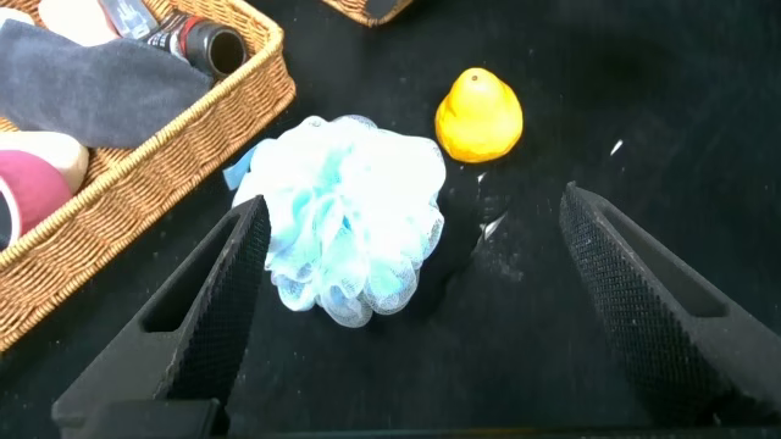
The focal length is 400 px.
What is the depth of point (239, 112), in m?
0.339
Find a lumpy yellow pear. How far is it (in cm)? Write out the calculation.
Pixel: (478, 122)
Endpoints: (451, 156), (507, 85)
Span in the image = √((507 - 451)² + (156 - 85)²) = 90 px
Real span ≈ 7.0 cm
Depth = focal length × real span / span in the image = 400 × 7.0 / 90 = 31.1 cm
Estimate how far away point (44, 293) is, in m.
0.287
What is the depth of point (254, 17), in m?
0.342
